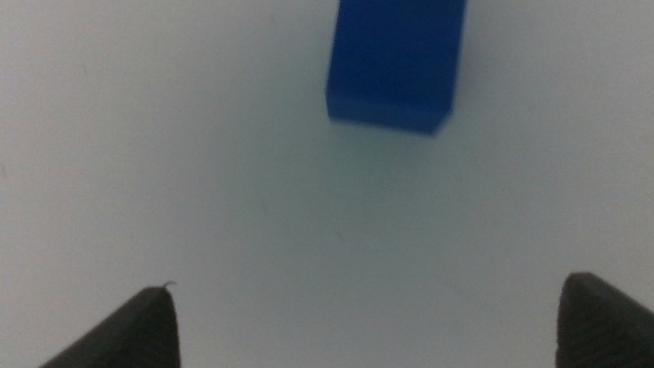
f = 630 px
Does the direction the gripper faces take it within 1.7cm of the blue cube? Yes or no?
no

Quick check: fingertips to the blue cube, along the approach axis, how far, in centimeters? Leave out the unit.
13.7

